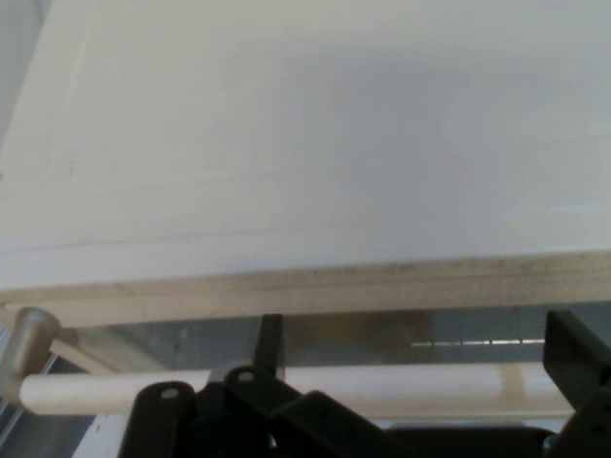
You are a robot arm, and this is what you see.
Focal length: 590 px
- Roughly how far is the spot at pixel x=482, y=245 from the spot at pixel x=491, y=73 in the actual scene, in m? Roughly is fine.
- 0.09 metres.
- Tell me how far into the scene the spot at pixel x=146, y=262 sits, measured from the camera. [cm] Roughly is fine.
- 28 centimetres.
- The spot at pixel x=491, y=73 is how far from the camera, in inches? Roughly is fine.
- 11 inches.
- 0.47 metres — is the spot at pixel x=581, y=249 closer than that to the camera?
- Yes.
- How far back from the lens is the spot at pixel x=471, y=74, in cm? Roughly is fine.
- 29 centimetres.
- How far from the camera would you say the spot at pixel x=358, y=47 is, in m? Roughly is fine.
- 0.32 metres.
